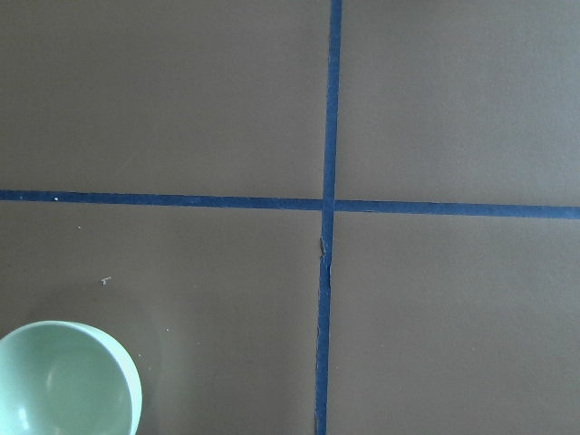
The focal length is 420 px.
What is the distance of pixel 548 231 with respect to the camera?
352mm

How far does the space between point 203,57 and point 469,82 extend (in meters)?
0.239

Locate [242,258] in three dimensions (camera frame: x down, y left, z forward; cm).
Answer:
(3.8, 4.3, 37.2)

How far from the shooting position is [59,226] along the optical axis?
0.388m

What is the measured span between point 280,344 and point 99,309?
0.168m

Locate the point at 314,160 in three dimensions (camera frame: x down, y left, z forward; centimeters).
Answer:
(-4.9, -2.0, 37.2)

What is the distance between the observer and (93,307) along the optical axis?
15.04 inches

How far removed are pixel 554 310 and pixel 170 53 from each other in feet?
1.329

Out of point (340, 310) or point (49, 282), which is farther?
point (49, 282)

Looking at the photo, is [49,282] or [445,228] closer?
[445,228]

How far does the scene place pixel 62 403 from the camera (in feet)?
1.217

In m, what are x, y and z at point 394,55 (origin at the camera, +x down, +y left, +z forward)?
(-0.142, -0.092, 0.371)

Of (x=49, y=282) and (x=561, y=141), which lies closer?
(x=561, y=141)

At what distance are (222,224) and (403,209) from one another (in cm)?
16.0

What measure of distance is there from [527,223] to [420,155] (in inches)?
4.20

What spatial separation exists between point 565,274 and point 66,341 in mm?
426

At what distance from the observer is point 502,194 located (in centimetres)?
35.7

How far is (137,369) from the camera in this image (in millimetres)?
375

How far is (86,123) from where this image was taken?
1.285ft

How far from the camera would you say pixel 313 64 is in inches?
14.84

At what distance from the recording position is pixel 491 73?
14.31 inches
